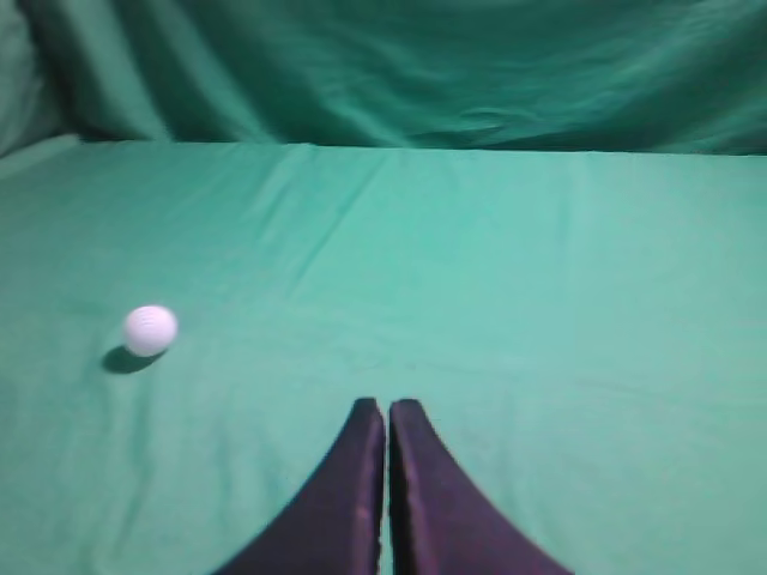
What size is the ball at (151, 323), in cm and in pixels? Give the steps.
Actual span ≈ 3.9 cm
Edges: (151, 306), (151, 355)
Span in the image = 355 - 306 = 49 px
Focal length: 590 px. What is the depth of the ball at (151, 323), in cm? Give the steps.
Depth = focal length × actual span / span in the image = 590 × 3.9 / 49 = 47.0 cm
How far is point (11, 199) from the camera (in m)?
0.788
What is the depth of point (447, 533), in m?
0.071
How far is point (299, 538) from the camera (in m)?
0.069
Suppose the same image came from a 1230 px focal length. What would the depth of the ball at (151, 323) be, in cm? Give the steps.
Depth = focal length × actual span / span in the image = 1230 × 3.9 / 49 = 97.9 cm
